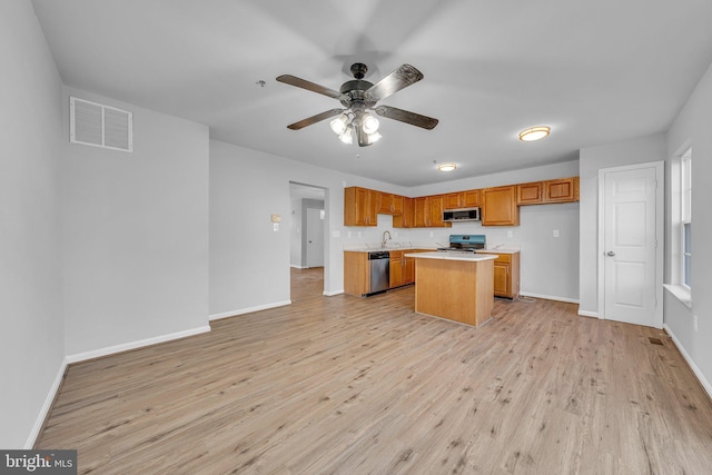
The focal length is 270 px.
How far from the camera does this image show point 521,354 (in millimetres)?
2785

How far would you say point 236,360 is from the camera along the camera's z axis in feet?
8.70

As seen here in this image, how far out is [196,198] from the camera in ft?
10.8

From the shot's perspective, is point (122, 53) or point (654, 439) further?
point (122, 53)

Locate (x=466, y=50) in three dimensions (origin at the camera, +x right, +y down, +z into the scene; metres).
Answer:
(0.80, -1.36, 1.96)

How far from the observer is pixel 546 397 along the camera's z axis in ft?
6.71

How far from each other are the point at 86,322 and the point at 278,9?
3.23m

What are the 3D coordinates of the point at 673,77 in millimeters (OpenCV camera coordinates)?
(2713, -1368, 2305)

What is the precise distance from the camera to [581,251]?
4180 mm

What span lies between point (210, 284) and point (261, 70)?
2.90 meters

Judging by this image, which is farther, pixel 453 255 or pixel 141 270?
pixel 453 255

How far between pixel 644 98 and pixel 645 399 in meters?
2.74

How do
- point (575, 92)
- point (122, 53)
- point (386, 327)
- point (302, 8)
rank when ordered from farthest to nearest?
point (386, 327), point (575, 92), point (122, 53), point (302, 8)

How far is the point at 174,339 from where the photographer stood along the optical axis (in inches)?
122

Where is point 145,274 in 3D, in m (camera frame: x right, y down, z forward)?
(-2.29, 0.40, 2.93)

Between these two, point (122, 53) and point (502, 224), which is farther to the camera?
point (502, 224)

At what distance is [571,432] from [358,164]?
448 centimetres

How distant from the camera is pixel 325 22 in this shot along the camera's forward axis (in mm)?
1724

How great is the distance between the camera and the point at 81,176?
2.59 metres

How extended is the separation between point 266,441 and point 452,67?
2.95m

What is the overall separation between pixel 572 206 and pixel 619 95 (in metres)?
2.78

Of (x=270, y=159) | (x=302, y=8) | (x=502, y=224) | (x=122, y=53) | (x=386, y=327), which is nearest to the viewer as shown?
(x=302, y=8)

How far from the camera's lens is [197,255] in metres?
3.32
